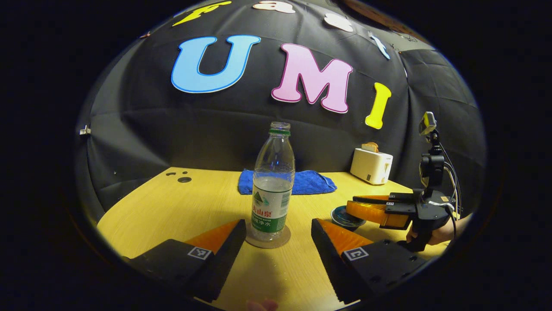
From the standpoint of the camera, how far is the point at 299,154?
61.9 centimetres

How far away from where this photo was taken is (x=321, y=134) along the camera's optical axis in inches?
23.75

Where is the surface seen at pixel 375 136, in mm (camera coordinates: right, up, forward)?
(587, 148, 693)

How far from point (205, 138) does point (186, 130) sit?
0.093 metres

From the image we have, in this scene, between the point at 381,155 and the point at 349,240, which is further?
the point at 381,155

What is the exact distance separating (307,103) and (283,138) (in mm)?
413

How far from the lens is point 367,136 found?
0.683 metres

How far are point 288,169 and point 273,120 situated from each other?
37.9cm

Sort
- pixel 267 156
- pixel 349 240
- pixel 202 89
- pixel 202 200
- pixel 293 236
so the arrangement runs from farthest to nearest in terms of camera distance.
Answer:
pixel 202 89
pixel 202 200
pixel 293 236
pixel 267 156
pixel 349 240

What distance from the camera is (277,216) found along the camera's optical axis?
0.201 meters

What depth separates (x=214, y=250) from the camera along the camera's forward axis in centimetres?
7.9

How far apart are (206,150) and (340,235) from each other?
1.793 ft

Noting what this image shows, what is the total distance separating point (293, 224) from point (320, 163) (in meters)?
0.450

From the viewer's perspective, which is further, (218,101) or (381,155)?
(381,155)

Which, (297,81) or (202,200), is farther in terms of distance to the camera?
(297,81)

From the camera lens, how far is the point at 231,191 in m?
0.415

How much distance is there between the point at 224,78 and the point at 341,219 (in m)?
0.589

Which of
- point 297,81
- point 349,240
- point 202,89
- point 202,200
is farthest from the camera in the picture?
point 297,81

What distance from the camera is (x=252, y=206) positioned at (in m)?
0.209

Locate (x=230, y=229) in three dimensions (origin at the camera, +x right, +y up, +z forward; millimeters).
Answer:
(-51, -83, 121)

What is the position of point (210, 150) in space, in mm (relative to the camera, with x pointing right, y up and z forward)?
(-275, 35, 512)

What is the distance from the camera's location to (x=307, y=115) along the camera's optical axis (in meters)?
0.545

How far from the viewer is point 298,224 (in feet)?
0.927
